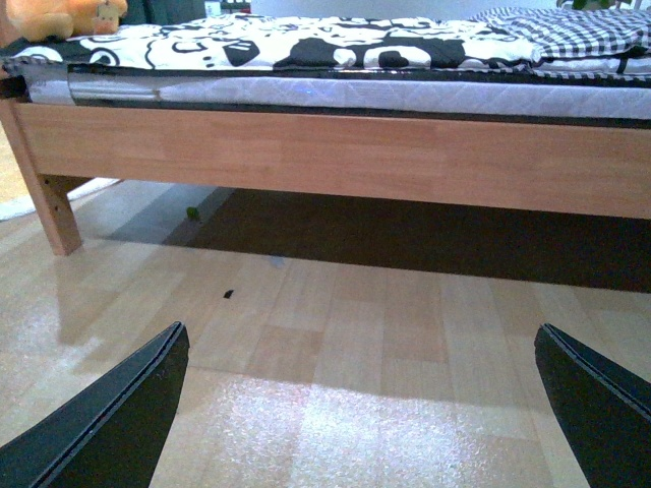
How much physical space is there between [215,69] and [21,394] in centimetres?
72.0

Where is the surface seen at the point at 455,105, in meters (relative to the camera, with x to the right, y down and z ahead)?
(0.251, -0.279, 0.783)

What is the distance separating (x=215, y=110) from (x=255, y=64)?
134mm

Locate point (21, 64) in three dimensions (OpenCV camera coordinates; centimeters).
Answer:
(-67.8, -41.1, 89.6)

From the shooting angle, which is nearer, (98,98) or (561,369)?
(561,369)

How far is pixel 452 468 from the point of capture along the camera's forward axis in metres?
0.616

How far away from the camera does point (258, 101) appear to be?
0.839m

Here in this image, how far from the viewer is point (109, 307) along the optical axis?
948 millimetres

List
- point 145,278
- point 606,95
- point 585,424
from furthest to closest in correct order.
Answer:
point 145,278 > point 606,95 > point 585,424

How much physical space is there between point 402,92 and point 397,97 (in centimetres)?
1.3

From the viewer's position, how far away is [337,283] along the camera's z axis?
3.390 ft

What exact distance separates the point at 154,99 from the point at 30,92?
307mm

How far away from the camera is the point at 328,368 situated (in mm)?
801

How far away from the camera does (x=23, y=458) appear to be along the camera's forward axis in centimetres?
6.0

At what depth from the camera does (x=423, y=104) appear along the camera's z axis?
0.791 metres

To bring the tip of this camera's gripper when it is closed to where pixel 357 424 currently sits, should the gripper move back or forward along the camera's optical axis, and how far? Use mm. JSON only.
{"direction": "forward", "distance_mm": 588}

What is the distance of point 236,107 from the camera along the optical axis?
87.0cm

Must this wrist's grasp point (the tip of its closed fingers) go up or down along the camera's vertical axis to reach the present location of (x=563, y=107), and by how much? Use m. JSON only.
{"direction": "up", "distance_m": 0.290}

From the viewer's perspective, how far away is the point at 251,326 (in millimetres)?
902

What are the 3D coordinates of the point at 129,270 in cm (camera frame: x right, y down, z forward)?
(-52.1, 5.9, 107.2)

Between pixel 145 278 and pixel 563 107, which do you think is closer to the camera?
pixel 563 107

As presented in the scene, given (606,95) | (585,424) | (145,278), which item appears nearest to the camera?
(585,424)

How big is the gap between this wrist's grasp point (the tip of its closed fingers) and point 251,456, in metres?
0.622

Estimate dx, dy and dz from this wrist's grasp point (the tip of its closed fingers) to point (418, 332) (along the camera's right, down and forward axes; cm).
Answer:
(19.5, 16.2, 78.8)

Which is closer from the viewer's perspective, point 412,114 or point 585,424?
point 585,424

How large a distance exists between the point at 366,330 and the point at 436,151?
1.332 ft

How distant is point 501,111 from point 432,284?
17.38 inches
